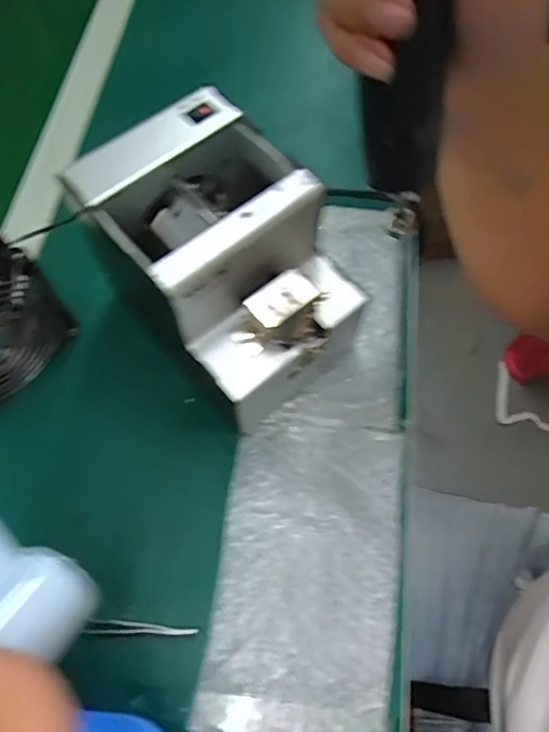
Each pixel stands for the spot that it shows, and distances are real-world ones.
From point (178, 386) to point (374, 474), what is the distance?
0.608 ft

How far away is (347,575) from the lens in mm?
374

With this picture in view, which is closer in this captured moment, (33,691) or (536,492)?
(33,691)

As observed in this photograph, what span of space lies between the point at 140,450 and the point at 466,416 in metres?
0.91

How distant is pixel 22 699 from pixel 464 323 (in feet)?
3.33

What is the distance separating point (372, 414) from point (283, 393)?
7.4 cm

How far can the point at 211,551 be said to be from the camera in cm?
45.4

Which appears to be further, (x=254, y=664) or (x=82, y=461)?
(x=82, y=461)

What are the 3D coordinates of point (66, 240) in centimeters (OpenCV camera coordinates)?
(-16.8, -10.1, 42.9)

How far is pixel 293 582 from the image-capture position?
0.37 meters

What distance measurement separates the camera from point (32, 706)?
227 millimetres

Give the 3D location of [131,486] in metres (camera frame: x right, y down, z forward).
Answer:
(-0.125, 0.105, 0.463)

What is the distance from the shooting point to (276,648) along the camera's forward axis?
35.4 cm

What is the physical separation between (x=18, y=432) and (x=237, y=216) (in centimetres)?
27.2

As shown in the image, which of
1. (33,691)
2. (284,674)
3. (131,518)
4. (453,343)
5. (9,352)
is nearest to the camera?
(33,691)

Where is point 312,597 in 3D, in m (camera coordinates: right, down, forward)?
(0.027, 0.161, 0.370)

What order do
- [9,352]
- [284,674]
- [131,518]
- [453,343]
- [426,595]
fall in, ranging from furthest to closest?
[453,343], [426,595], [131,518], [9,352], [284,674]

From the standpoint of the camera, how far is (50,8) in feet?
4.62

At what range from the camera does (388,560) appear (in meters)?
0.37

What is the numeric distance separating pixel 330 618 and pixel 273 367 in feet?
0.58

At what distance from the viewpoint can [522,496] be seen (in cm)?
116.4

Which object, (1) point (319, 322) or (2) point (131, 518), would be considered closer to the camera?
(1) point (319, 322)

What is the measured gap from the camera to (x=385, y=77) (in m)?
0.19
